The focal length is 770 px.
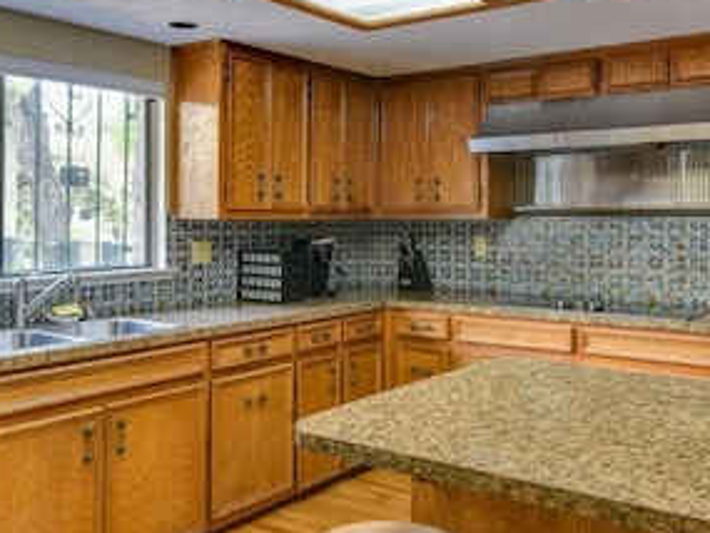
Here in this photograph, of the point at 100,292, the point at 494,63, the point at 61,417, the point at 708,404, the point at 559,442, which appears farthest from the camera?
the point at 494,63

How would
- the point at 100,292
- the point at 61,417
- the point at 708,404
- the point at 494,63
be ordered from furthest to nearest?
the point at 494,63 > the point at 100,292 > the point at 61,417 > the point at 708,404

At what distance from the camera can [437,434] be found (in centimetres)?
160

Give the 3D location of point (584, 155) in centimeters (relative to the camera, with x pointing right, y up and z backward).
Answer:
(126, 61, -416)

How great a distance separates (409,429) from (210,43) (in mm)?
2620

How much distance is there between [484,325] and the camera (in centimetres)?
400

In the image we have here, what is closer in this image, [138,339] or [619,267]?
[138,339]

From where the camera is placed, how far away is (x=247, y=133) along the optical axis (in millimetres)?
3846

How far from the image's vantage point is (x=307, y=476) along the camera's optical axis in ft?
12.6

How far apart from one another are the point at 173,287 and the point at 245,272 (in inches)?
17.8

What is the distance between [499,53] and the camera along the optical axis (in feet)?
13.0

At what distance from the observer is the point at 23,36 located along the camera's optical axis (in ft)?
10.5

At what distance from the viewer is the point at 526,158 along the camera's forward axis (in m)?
4.43

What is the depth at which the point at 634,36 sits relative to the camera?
3.57 m

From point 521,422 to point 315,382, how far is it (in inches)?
89.5

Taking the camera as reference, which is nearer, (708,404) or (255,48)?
(708,404)

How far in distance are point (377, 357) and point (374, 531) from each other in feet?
8.38

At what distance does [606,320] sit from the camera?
11.8ft

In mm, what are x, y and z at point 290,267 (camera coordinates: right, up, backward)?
(-345, 2, -4155)

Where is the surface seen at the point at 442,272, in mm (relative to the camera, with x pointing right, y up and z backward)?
(552, -30, -4858)

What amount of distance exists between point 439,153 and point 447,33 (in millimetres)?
1103

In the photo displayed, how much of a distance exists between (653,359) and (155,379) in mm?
2166
